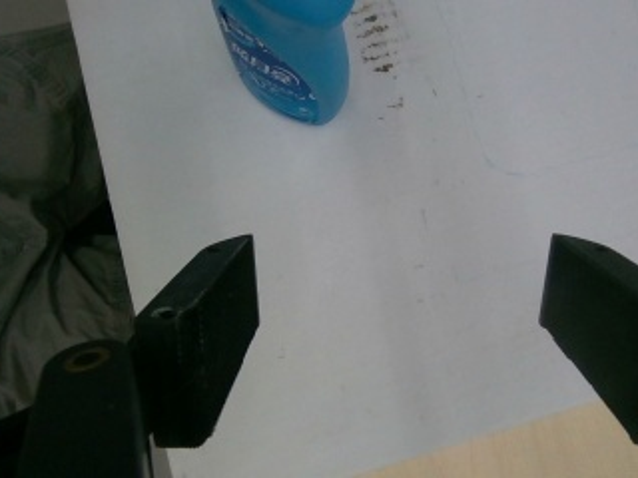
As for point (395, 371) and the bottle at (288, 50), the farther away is point (395, 371).
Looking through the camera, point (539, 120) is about 35.1 centimetres away.
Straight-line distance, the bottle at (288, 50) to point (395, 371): 24.2 centimetres.
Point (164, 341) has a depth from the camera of 7.0 centimetres.
